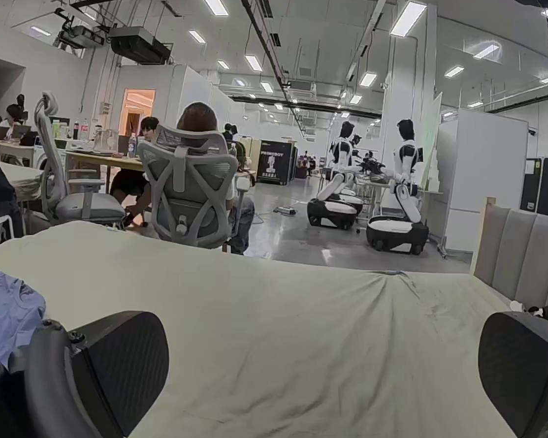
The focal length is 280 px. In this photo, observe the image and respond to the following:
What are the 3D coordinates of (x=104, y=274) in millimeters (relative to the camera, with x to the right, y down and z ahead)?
(-561, 197, 822)

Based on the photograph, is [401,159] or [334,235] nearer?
[401,159]

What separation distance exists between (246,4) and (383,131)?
149.45 inches

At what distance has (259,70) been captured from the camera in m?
7.033

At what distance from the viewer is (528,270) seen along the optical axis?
0.698 metres

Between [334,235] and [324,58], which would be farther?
[324,58]

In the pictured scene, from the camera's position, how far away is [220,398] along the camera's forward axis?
1.475 ft

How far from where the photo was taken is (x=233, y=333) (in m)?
0.659

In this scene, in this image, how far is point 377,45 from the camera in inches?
227.48

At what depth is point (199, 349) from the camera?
58.2 centimetres

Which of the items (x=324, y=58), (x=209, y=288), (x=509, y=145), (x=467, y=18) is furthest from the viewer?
(x=324, y=58)

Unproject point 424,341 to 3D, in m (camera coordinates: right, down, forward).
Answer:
(0.376, 0.340, 0.629)

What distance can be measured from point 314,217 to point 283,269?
2854mm

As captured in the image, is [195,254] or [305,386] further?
[195,254]

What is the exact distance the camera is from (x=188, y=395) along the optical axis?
1.448 ft

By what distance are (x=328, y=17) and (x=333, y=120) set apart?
2.877 metres

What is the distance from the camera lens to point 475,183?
2.604 meters

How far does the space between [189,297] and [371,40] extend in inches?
287.56

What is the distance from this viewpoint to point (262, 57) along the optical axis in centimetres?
705.1

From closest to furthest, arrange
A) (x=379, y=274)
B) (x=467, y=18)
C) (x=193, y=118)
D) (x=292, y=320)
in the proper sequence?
(x=292, y=320) → (x=379, y=274) → (x=193, y=118) → (x=467, y=18)

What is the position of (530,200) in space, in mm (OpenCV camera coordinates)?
(4024, -142, 3155)

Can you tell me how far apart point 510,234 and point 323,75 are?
322.24 inches

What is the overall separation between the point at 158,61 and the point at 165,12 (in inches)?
60.81
